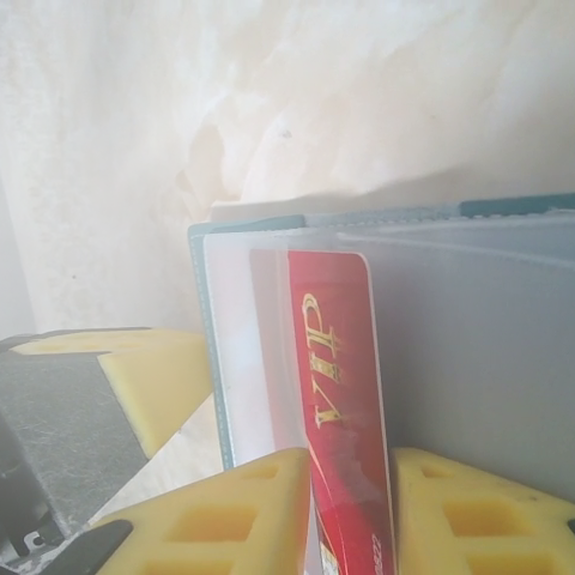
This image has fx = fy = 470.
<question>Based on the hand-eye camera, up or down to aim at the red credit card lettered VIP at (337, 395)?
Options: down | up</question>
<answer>up</answer>
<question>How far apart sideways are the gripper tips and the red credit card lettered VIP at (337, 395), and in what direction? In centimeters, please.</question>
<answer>0.3 centimetres to the left</answer>
